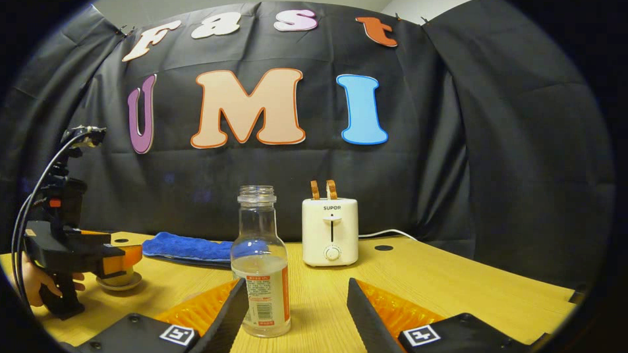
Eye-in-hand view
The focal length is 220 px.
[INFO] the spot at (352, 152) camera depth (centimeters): 72.8
